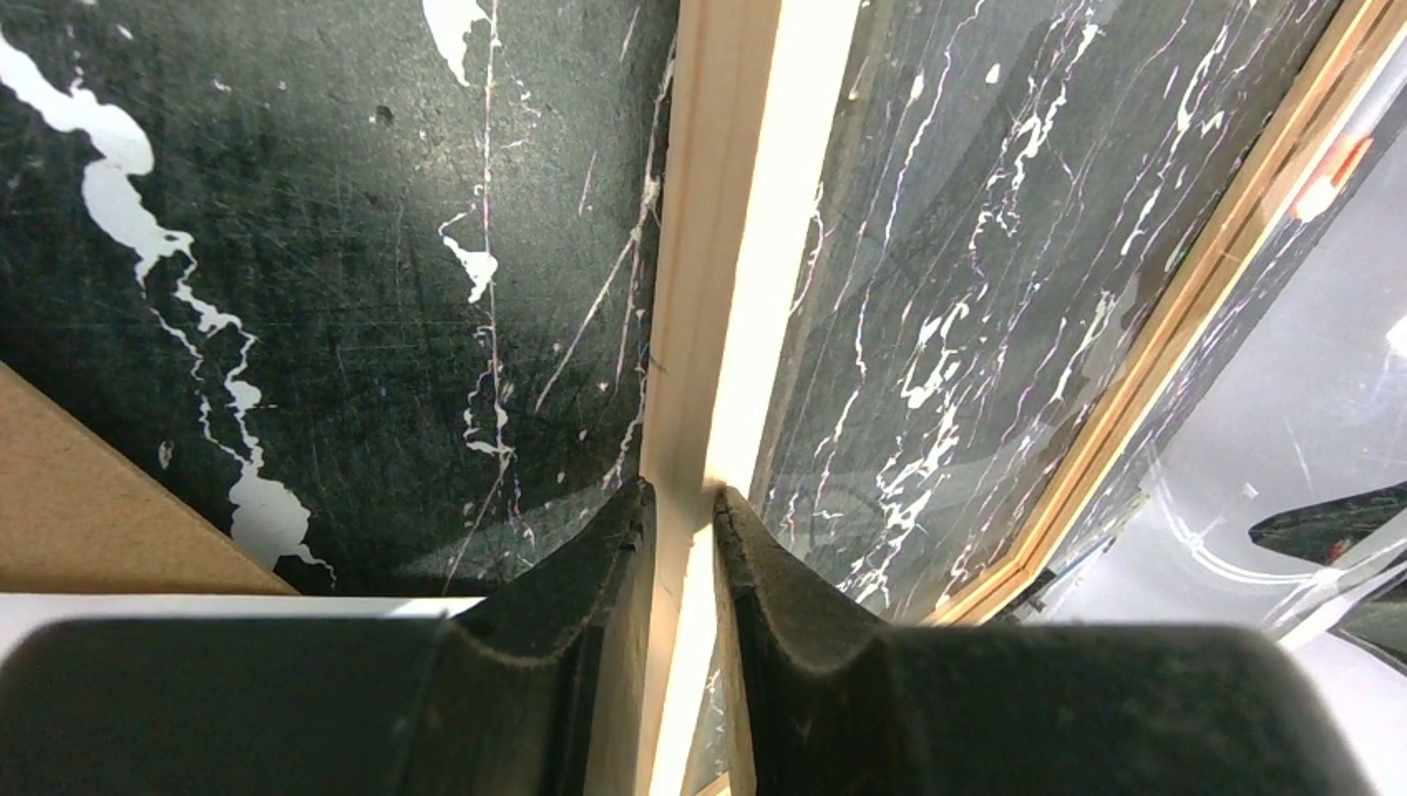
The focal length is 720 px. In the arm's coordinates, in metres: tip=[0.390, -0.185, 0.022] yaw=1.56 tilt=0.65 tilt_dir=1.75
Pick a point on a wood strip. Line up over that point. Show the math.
Wood strip: at (1351, 33)
Going straight down, the gripper lands at: (678, 490)
Offset right in the image ≈ 0.336 m
Offset up in the image ≈ 0.030 m
Image right, in the arm's axes = (cos(yaw), sin(yaw)) = (cos(1.56), sin(1.56)) = (0.011, 1.000)
Image up, in the arm's axes = (-sin(yaw), cos(yaw)) = (-1.000, 0.011)
Move = offset right × image right + offset up × image up = 0.336 × (0.011, 1.000) + 0.030 × (-1.000, 0.011) = (-0.026, 0.336) m
Target = tip + move = (0.390, -0.185) + (-0.026, 0.336) = (0.364, 0.151) m
Length of the move = √((-0.026)² + 0.336²) = 0.337 m
Already lined up (within 0.02 m)? 0.337 ≥ 0.02, so no
